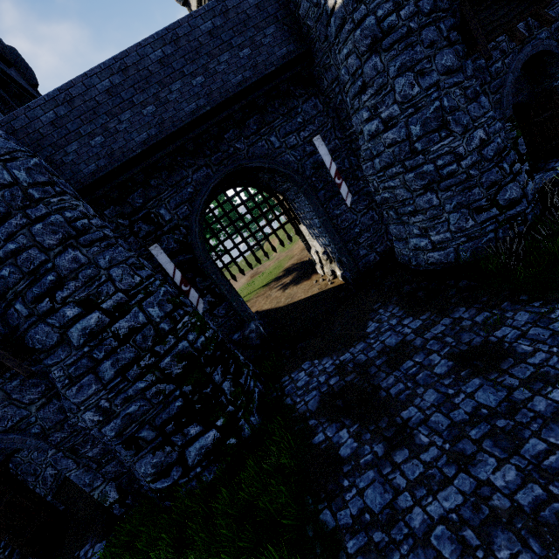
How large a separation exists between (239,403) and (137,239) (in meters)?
6.59

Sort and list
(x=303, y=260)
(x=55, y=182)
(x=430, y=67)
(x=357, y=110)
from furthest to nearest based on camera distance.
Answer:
(x=303, y=260), (x=357, y=110), (x=430, y=67), (x=55, y=182)

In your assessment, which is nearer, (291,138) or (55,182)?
(55,182)

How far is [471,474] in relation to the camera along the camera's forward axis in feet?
14.5

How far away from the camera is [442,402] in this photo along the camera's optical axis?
562 centimetres

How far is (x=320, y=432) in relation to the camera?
6.66 meters

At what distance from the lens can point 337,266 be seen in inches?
537

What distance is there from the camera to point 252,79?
9.59 m

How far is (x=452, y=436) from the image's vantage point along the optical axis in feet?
16.4

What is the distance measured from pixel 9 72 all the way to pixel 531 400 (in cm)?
1995

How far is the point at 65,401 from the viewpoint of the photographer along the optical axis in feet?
21.8

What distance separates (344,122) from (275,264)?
17.1 m

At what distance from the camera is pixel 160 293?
24.1ft

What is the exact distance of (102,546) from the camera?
24.3 ft

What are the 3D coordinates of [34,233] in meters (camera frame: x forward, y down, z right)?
(6.22, -1.02, -5.45)

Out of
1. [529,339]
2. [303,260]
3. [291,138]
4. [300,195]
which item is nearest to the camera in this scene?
[529,339]

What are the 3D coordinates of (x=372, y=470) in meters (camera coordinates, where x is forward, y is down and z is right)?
(5.30, 3.62, 1.76)

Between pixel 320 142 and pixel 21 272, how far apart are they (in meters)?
9.49

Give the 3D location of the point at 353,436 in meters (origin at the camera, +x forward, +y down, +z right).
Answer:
(6.11, 3.42, 1.61)

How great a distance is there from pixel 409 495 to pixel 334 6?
11.8 metres

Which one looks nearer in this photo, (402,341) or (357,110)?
(402,341)

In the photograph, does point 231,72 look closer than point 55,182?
No

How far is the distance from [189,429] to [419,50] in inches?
455
